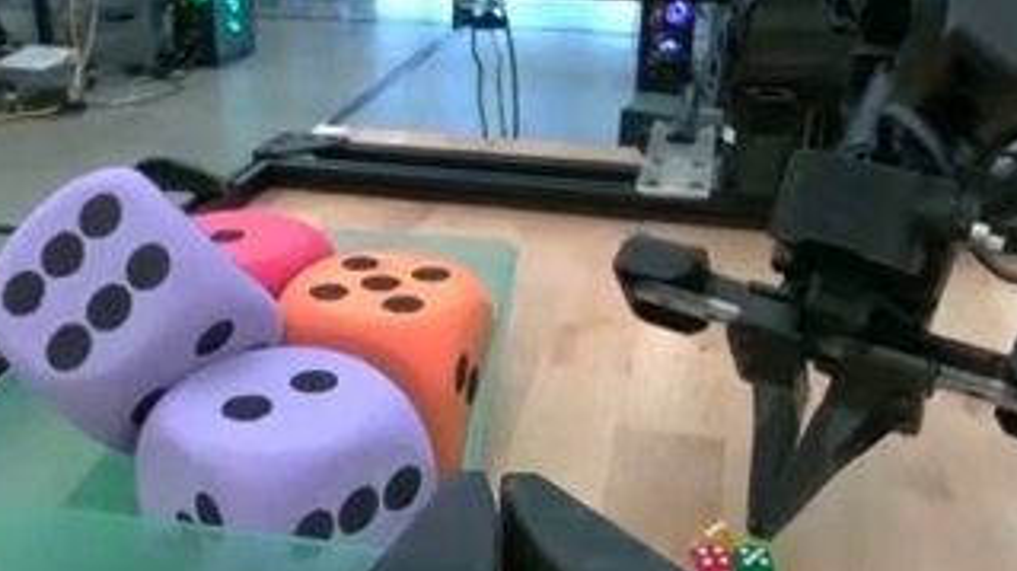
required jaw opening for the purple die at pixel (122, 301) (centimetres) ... 7.7
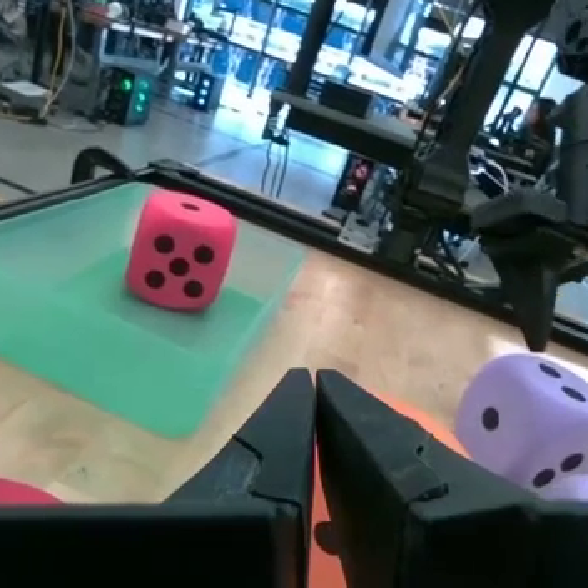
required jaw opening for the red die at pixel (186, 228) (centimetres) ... 7.8
